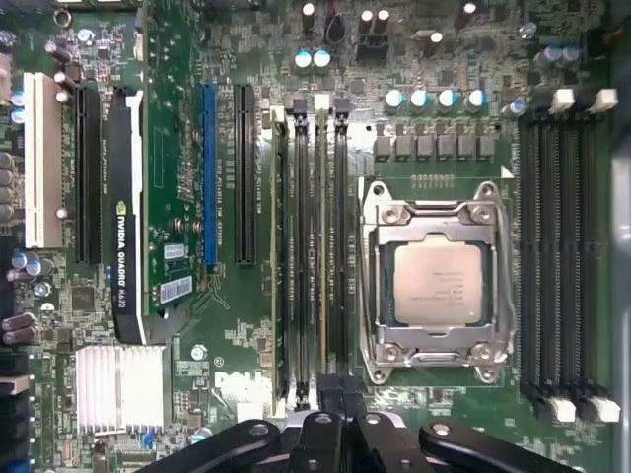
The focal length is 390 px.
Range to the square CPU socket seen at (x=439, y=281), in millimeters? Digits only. 192
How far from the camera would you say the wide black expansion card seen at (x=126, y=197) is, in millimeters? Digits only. 132
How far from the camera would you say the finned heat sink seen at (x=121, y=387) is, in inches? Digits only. 7.6
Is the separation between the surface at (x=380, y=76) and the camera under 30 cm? yes
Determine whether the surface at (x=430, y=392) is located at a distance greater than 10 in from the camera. no
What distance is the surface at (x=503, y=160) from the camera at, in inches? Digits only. 7.8
